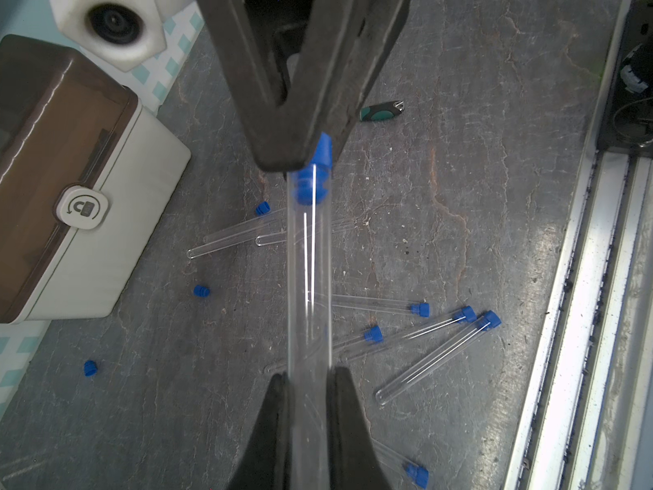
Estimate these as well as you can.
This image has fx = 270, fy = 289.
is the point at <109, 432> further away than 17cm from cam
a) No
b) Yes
b)
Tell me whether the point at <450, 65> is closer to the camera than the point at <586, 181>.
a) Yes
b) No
b)
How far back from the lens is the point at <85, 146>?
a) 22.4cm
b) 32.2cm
b)
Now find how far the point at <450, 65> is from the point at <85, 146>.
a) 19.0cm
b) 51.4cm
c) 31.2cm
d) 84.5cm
b)
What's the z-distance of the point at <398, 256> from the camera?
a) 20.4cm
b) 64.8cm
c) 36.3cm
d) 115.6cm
c)
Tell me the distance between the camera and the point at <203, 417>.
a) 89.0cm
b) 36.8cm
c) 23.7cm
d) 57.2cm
b)
